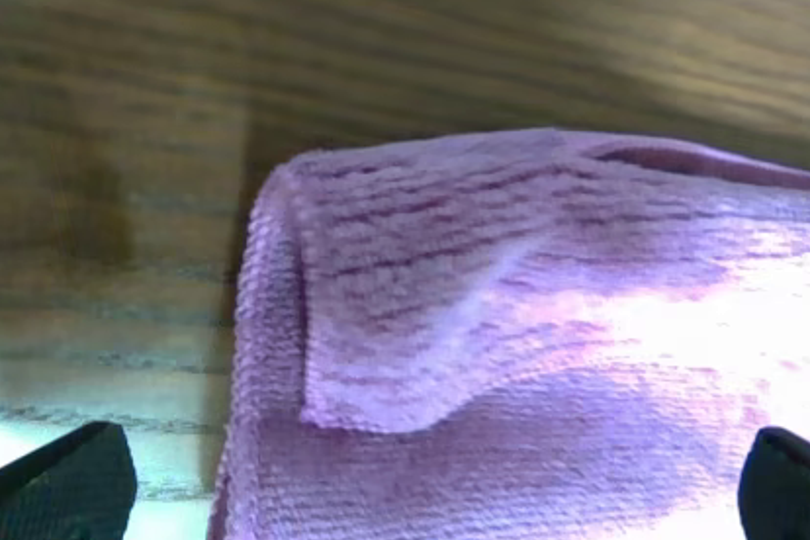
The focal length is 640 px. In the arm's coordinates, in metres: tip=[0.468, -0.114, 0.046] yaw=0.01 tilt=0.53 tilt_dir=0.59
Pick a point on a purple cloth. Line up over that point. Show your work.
Purple cloth: pixel (550, 304)
Spot straight below the gripper: (369, 399)
Offset right in the picture ≈ 0.039 m
Offset up in the picture ≈ 0.014 m
Picture right, in the arm's axes = (cos(yaw), sin(yaw)) = (cos(0.01), sin(0.01)) = (1.000, 0.010)
Picture up, in the arm's axes = (-sin(yaw), cos(yaw)) = (-0.010, 1.000)
Move = offset right × picture right + offset up × picture up = 0.039 × (1.000, 0.010) + 0.014 × (-0.010, 1.000) = (0.039, 0.014) m
Goal = tip + move = (0.468, -0.114) + (0.039, 0.014) = (0.507, -0.100) m
Distance to move = √(0.039² + 0.014²) = 0.041 m
Already lined up (within 0.02 m)? 0.041 ≥ 0.02, so no
